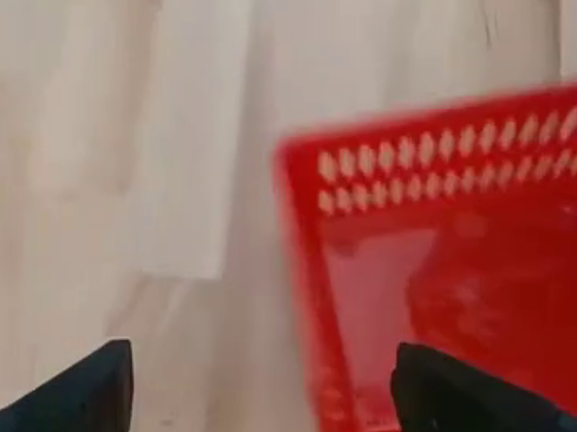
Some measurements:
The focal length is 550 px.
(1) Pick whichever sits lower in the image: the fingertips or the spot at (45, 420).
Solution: In the image, the spot at (45, 420) appears lower than the fingertips.
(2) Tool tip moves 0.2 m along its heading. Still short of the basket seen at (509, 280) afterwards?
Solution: no
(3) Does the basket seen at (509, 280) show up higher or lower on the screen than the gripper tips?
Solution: In the 2D image, the basket seen at (509, 280) appears higher than the gripper tips.
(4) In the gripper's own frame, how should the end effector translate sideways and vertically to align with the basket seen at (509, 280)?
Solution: It's 0.110 m right and 0.028 m down.
